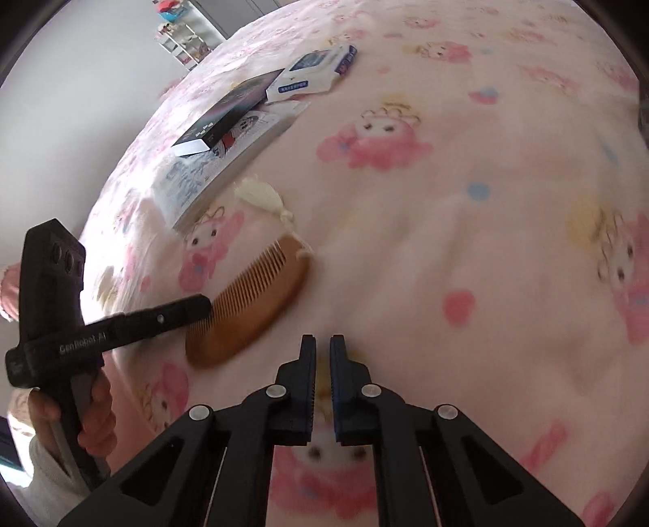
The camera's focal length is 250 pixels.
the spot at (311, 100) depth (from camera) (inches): 8.9
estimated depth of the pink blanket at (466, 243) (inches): 4.5
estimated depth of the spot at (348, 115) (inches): 7.4
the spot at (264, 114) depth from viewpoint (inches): 9.4
